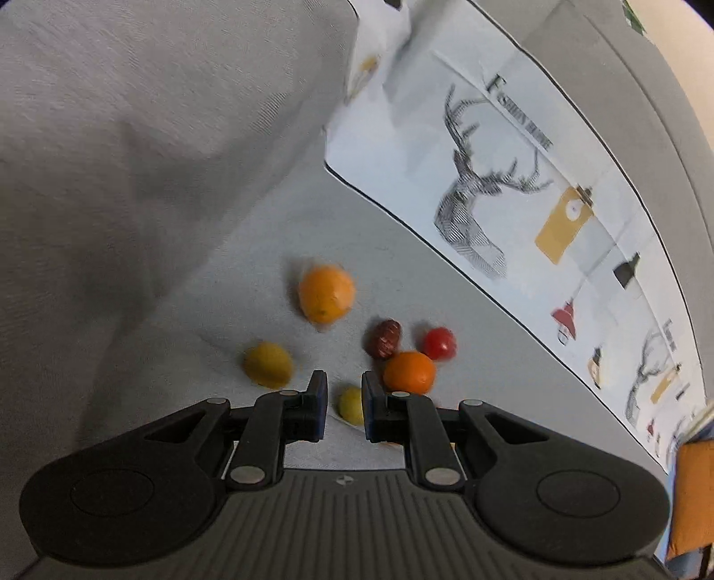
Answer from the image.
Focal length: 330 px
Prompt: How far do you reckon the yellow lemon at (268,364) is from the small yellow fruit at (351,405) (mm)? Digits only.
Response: 62

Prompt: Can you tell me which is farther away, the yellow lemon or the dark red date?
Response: dark red date

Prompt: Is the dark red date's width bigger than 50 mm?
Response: No.

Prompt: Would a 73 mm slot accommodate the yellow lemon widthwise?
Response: Yes.

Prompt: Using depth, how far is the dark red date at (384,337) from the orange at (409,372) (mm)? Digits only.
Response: 33

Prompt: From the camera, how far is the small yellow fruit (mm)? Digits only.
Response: 210

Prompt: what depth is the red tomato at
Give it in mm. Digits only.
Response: 264

